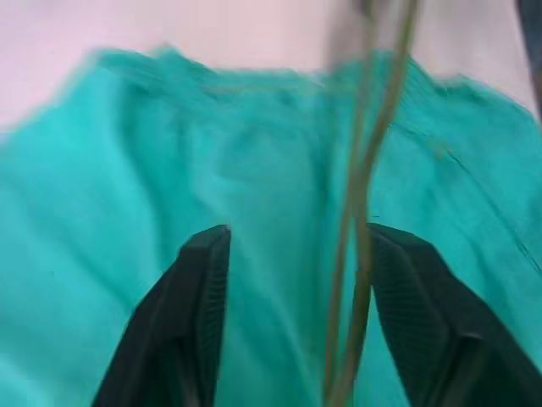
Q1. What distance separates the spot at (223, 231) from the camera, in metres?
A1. 0.099 metres.

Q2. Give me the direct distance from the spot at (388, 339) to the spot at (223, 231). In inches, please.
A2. 2.1 inches.

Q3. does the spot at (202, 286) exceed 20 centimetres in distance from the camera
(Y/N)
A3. N.

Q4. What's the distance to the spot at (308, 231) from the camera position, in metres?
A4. 0.175 metres.

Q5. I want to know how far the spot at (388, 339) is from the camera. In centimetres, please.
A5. 8.4 centimetres.

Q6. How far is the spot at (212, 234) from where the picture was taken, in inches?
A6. 3.7 inches.

